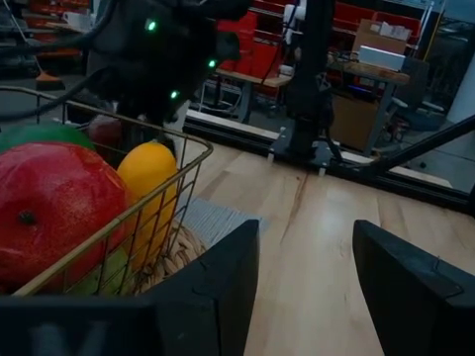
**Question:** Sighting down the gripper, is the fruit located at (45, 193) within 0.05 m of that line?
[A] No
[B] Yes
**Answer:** A

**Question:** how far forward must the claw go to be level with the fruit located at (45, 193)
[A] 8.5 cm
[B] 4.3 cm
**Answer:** B

